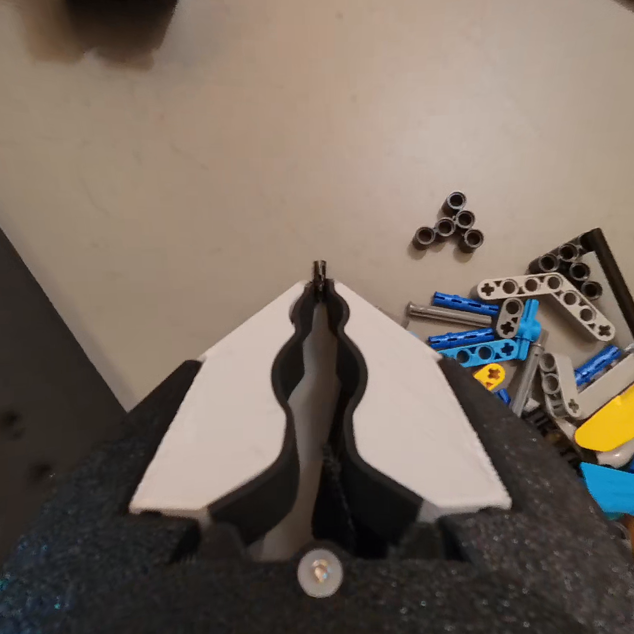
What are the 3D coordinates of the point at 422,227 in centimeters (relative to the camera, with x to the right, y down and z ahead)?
(4.0, -3.4, 14.8)

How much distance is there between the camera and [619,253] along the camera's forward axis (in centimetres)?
14.7

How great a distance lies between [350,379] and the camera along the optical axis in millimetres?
104

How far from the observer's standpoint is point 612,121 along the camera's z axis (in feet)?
0.50

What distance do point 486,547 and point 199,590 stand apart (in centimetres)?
4.1

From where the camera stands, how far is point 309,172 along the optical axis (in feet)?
0.53

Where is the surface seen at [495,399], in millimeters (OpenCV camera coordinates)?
(38, 18, 82)

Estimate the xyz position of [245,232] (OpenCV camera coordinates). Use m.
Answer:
(-0.029, -0.034, 0.161)

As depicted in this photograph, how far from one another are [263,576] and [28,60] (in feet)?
0.74

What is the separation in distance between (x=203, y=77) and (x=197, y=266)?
0.268 feet

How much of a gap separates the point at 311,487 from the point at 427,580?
0.10 m

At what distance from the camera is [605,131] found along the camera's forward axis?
0.498 ft

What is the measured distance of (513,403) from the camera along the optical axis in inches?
5.34

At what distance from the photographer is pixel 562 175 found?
0.15 meters

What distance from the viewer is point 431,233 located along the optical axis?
0.485 ft

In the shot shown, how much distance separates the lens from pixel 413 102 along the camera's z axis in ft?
0.53
